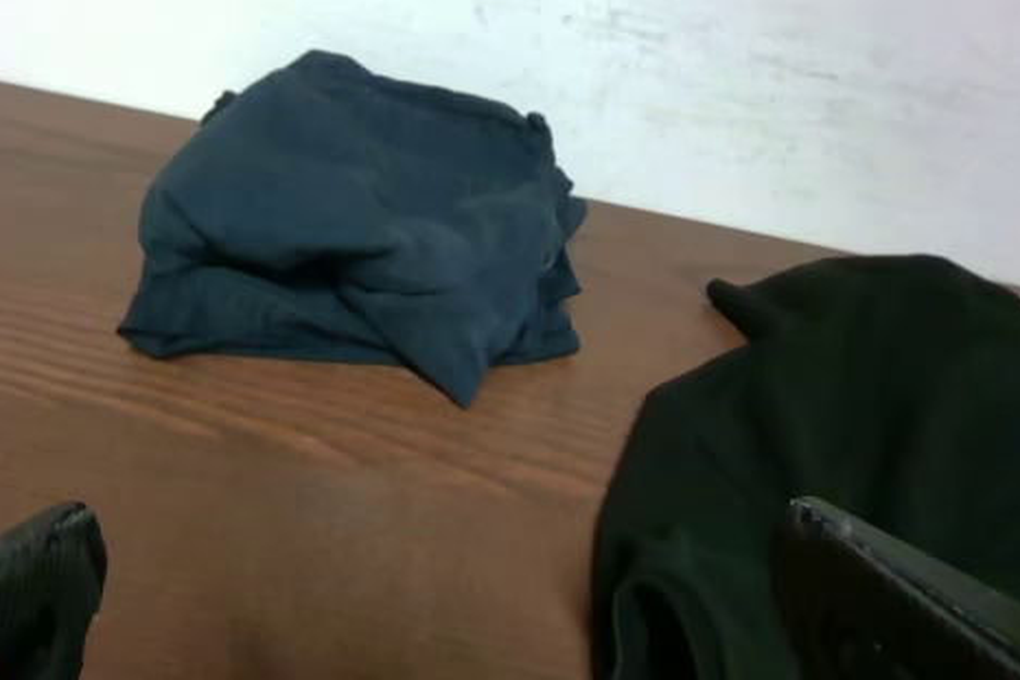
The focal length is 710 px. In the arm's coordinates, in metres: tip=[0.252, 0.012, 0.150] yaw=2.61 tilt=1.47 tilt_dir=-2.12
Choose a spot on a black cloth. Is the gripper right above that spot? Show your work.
Black cloth: pixel (364, 213)
Where the gripper would land: below the image
Error right in the image ~ -0.023 m
Error up in the image ~ 0.250 m
Image right, in the arm's axes = (cos(yaw), sin(yaw)) = (cos(2.61), sin(2.61)) = (-0.862, 0.507)
Image up, in the arm's axes = (-sin(yaw), cos(yaw)) = (-0.507, -0.862)
Move = error right * image right + error up * image up = -0.023 * (-0.862, 0.507) + 0.250 * (-0.507, -0.862) = (-0.107, -0.227) m
New position = tip + move = (0.252, 0.012) + (-0.107, -0.227) = (0.145, -0.215) m
Distance to move = sqrt((-0.107)**2 + (-0.227)**2) = 0.251 m
Lined up (within 0.02 m)? 0.251 >= 0.02, so no
